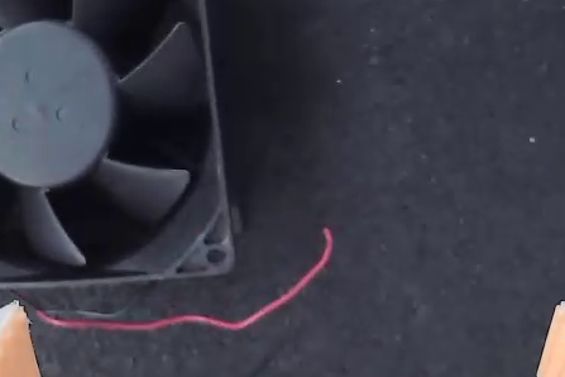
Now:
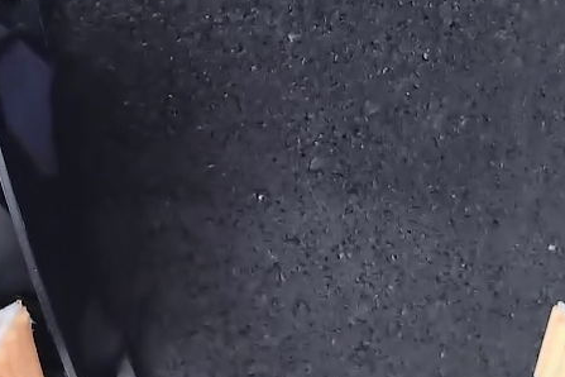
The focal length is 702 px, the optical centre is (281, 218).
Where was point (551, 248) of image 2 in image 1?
[534, 141]
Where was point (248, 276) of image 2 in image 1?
[328, 140]
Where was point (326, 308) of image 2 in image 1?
[380, 170]
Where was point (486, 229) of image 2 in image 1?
[487, 120]
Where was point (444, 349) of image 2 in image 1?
[462, 215]
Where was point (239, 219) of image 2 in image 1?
[325, 97]
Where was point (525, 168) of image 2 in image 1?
[511, 79]
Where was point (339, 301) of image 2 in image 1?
[388, 165]
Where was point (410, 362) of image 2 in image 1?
[438, 224]
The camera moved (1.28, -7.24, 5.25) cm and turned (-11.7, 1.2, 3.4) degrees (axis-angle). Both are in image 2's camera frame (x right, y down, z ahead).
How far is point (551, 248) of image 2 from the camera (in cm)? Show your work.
In image 1: (534, 141)
Lens distortion: too large to triangulate
Depth ≈ 13.4 cm
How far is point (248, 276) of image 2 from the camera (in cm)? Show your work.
In image 1: (328, 140)
Lens distortion: small
Without the rotation = (328, 140) rotated by (11.7, -1.2, -3.4) degrees = (306, -13)
Parallax in y = -13 - 276 = -289 px
Pixels from centre = -13 - 218 = -231 px
Depth = (focal length * move down - pixels from centre * move ahead) / parallax = (702 * (-7.24) - (-231) * 5.25) / (-289) = (-5082.48 - (-1212.75)) / (-289) = -3869.73 / (-289) = 13.4 cm
